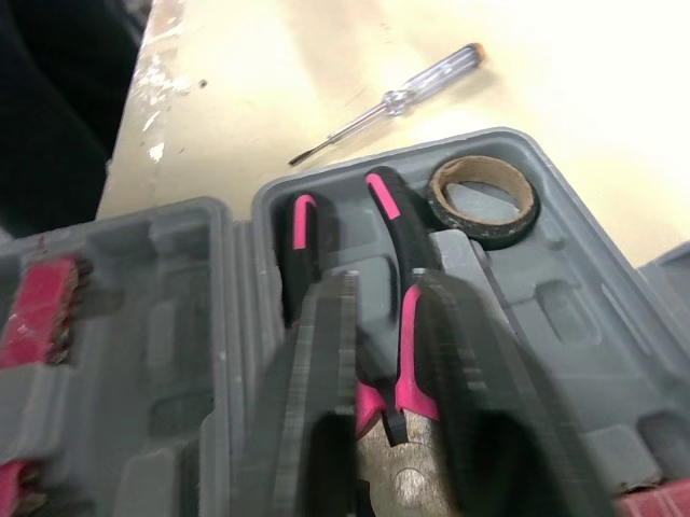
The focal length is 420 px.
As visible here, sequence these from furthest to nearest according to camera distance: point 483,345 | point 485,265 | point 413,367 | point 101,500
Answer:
point 485,265 > point 101,500 > point 413,367 > point 483,345

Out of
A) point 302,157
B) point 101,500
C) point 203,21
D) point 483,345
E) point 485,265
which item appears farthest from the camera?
point 203,21

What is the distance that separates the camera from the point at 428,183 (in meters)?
0.171

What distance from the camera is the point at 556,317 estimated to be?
141 millimetres

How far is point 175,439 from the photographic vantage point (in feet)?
0.436

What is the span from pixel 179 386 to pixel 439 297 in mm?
105

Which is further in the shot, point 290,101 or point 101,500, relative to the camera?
point 290,101

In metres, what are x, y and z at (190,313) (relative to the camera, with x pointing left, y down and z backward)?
(0.059, 0.021, -0.159)

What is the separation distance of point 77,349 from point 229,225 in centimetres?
6.9

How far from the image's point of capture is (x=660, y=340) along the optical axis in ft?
0.409

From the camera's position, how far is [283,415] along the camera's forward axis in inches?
2.23

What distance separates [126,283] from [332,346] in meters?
0.132

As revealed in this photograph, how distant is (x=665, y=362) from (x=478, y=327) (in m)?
0.092

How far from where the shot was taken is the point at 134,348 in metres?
0.153

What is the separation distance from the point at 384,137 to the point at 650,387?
0.516 ft

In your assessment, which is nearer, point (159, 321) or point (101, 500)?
point (101, 500)

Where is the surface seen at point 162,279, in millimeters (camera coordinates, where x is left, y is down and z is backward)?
(73, 9, -169)

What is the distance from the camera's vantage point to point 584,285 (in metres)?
0.146

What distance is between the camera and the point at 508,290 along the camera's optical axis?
149mm

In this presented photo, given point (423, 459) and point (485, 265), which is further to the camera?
point (485, 265)

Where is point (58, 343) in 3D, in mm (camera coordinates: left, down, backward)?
(100, 30, -145)

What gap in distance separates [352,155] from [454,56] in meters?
0.087

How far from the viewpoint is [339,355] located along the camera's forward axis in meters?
0.065
